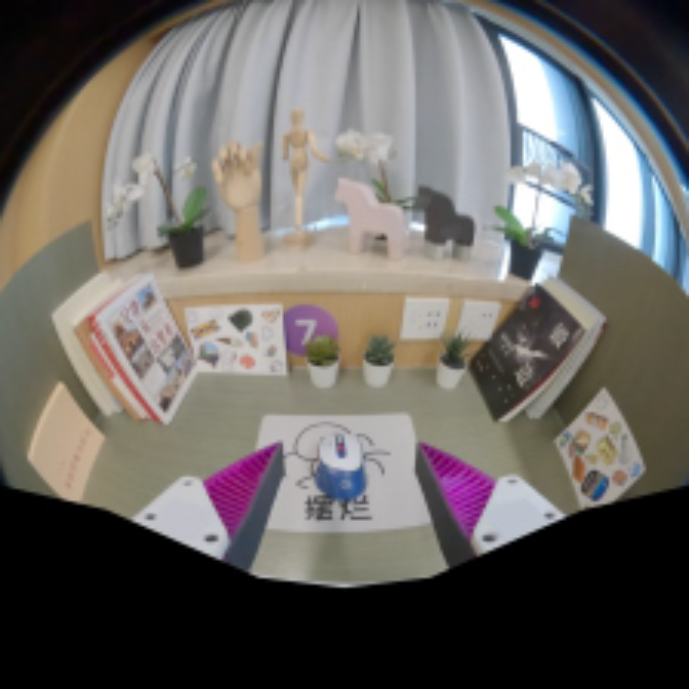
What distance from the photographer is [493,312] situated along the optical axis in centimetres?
48.9

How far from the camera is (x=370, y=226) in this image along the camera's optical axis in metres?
0.48

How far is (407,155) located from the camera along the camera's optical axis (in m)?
0.59

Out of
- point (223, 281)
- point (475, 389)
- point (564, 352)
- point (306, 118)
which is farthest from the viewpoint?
point (306, 118)

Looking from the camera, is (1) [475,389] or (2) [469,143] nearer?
(1) [475,389]

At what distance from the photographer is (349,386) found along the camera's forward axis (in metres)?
0.52

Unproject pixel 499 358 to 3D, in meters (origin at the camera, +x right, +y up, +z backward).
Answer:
(0.311, -0.029, -0.477)

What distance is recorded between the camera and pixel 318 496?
33.3cm

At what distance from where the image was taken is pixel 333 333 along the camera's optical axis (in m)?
0.51

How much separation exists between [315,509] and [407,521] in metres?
0.13

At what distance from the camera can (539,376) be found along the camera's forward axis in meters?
0.37

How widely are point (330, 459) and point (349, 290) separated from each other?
0.918 feet

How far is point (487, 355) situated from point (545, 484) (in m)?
0.30

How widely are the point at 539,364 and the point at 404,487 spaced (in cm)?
31.1

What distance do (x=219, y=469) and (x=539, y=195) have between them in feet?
2.57

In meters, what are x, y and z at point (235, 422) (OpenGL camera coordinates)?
(-0.194, -0.140, -0.434)

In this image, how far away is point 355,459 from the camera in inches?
13.43

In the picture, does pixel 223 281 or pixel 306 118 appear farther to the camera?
pixel 306 118

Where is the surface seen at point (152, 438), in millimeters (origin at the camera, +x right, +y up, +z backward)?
(-357, -176, -378)

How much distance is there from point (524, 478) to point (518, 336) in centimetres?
26.9

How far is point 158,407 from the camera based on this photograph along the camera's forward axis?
390mm

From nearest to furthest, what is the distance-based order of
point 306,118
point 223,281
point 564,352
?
point 564,352 < point 223,281 < point 306,118
